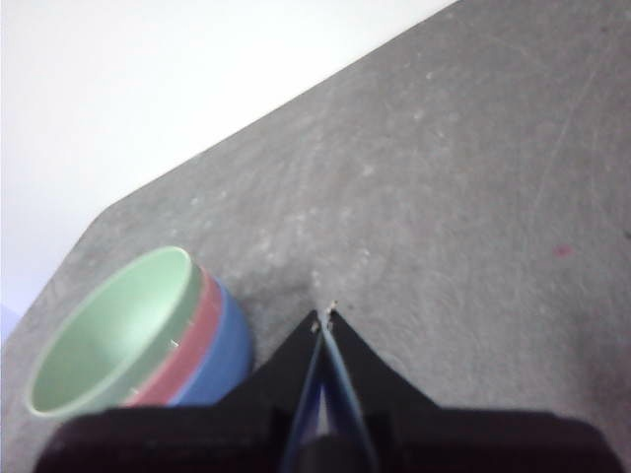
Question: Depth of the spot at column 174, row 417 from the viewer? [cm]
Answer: 5.6 centimetres

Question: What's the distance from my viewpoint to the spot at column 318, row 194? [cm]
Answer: 51.1 centimetres

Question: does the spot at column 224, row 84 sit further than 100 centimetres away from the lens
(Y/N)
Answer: N

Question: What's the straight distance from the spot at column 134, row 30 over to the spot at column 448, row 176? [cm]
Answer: 62.1 centimetres

